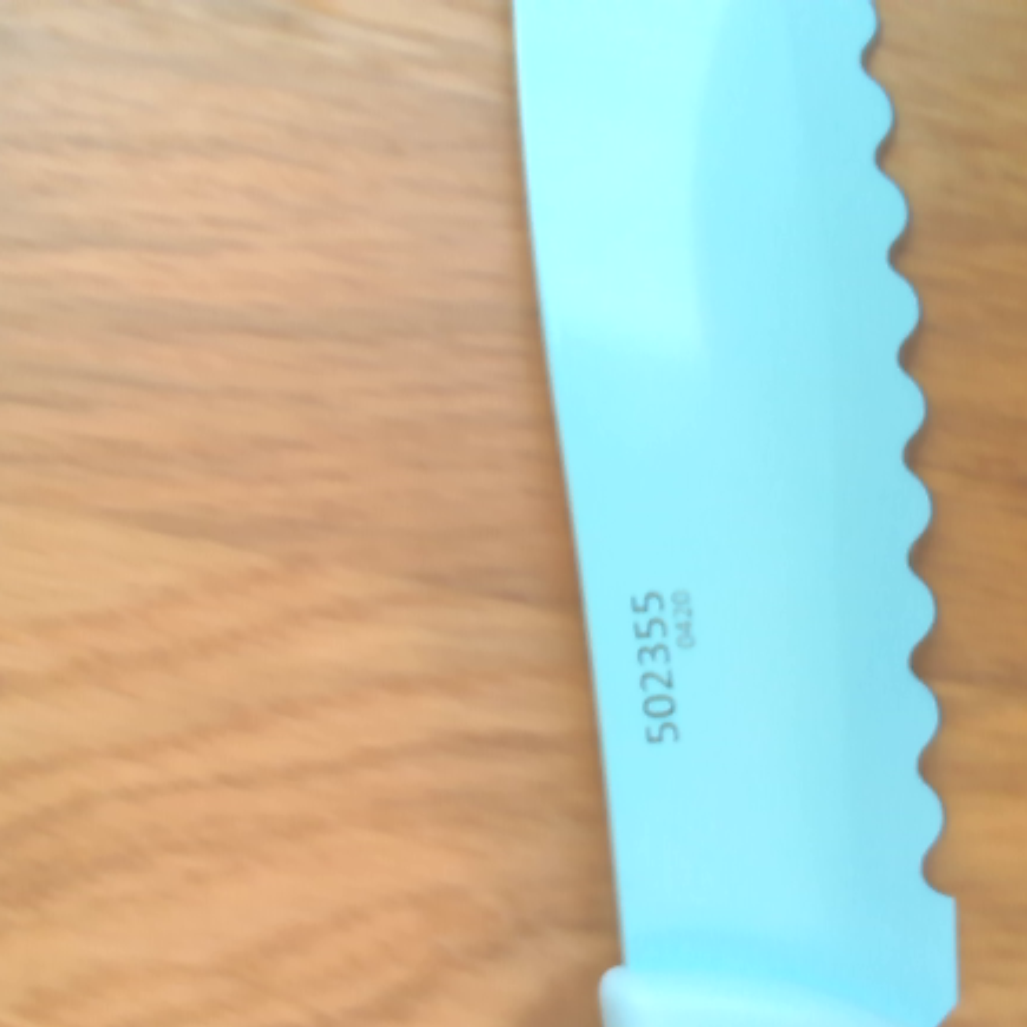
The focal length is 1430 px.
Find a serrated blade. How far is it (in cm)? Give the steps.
Pixel: (723, 475)
Endpoints: (582, 578), (911, 547)
Size in the image = sqrt((911 - 582)^2 + (578 - 547)^2) = 330 px
Actual size ≈ 3.4 cm
Depth = focal length * actual size / size in the image = 1430 * 3.4 / 330 = 14.7 cm
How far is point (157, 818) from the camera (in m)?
0.152
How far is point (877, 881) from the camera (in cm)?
14.6
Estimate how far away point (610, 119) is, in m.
0.149
